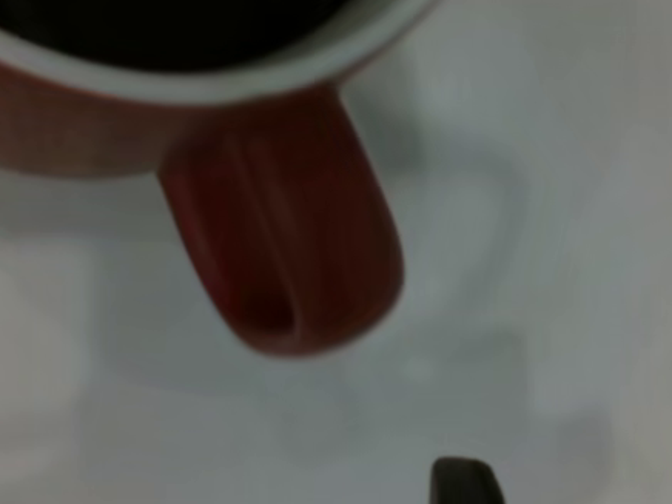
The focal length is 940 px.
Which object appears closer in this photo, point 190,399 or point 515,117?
point 190,399

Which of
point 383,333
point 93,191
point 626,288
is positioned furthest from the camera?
point 626,288

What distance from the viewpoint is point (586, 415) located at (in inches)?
9.06

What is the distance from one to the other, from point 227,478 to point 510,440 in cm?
7.0

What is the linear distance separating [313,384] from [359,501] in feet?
0.097

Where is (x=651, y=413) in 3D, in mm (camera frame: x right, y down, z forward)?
(79, 41, 238)

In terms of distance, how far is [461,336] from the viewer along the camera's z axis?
8.43 inches

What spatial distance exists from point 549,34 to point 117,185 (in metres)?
0.104

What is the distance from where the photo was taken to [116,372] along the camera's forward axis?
0.184m

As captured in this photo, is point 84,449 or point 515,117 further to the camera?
point 515,117

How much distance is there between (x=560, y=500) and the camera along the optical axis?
0.752 feet

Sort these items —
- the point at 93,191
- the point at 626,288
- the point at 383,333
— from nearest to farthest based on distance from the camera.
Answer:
the point at 93,191
the point at 383,333
the point at 626,288

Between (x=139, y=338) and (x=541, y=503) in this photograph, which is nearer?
(x=139, y=338)

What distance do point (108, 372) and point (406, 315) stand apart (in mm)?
66

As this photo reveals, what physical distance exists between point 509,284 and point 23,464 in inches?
4.43

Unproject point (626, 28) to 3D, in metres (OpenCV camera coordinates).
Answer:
(0.068, -0.052, 0.224)

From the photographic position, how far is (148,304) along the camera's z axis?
0.185 metres

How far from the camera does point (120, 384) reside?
0.604 feet

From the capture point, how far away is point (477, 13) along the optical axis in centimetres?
20.8

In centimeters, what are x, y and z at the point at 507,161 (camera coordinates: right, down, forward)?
(3.9, -2.1, 21.5)

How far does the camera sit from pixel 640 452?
23.8 centimetres

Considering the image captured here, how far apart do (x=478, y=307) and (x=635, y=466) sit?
0.206 feet

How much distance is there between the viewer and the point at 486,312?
216 millimetres
